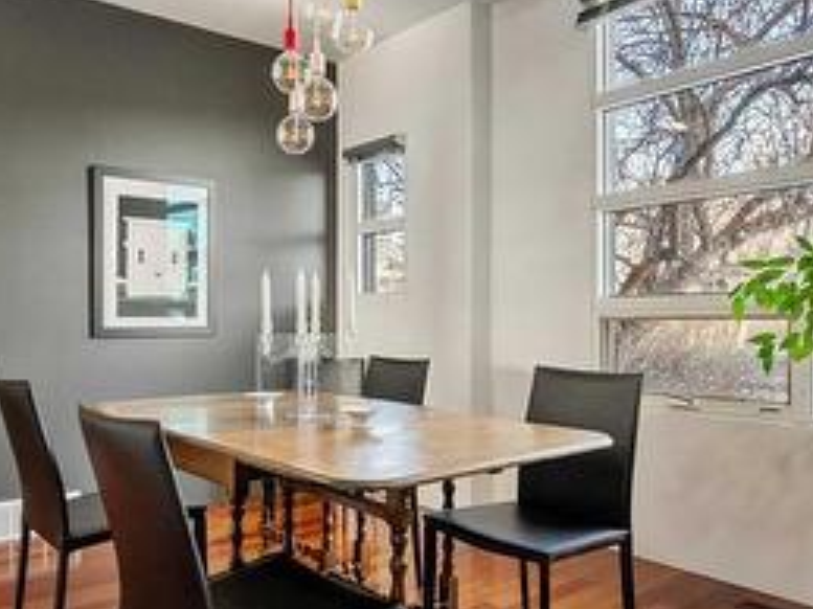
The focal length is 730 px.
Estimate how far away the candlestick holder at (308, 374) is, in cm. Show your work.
Edges: (306, 332), (306, 417)
Actual size ≈ 27.0 cm
Size in pixels = 417 - 332 = 85 px
Depth = focal length × actual size / size in pixels = 730 × 27.0 / 85 = 231.9 cm
